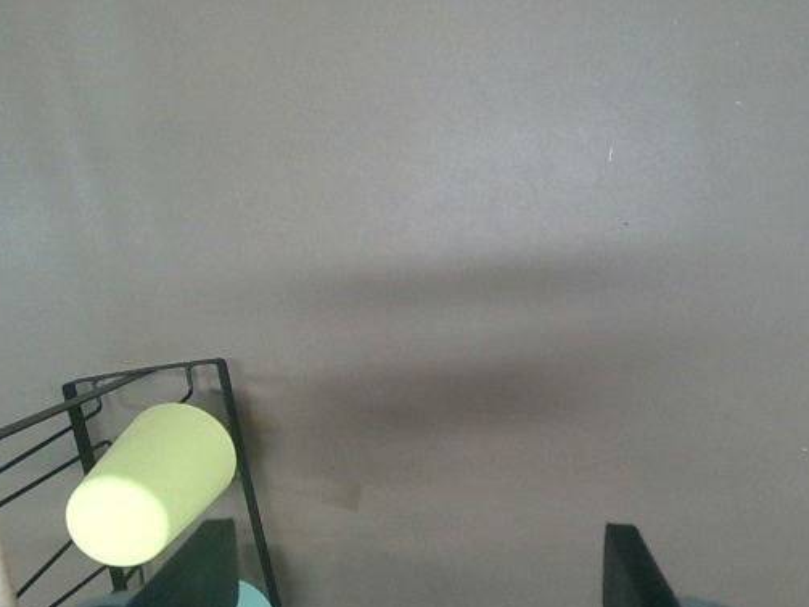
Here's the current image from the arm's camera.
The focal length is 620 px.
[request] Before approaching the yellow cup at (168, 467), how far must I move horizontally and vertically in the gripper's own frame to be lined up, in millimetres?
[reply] 161 millimetres left / 54 millimetres down
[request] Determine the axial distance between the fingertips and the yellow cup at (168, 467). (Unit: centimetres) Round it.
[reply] Roughly 19 centimetres
